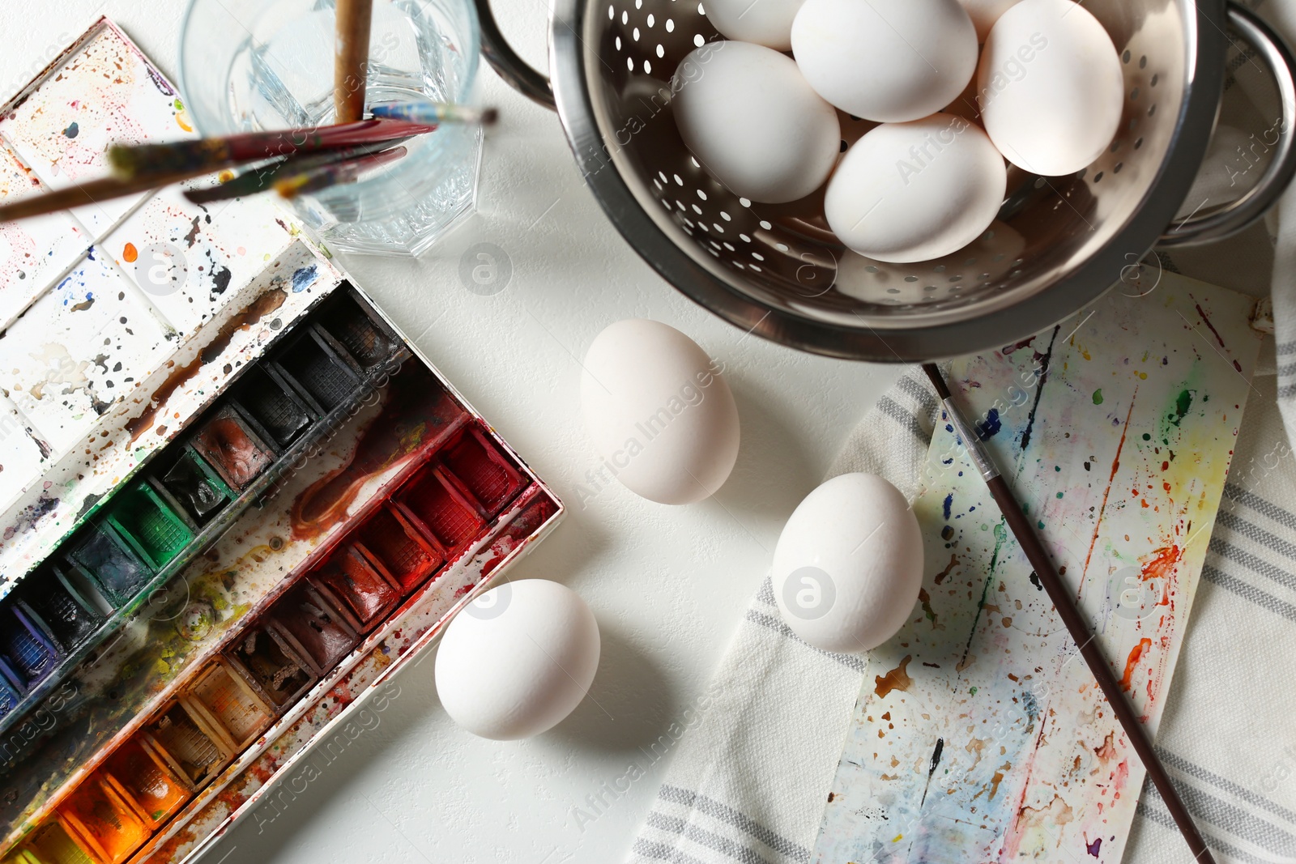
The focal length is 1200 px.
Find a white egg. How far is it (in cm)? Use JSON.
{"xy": [849, 563], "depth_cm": 35.8}
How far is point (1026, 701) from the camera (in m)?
0.395
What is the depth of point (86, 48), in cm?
40.6
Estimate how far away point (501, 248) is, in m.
0.410
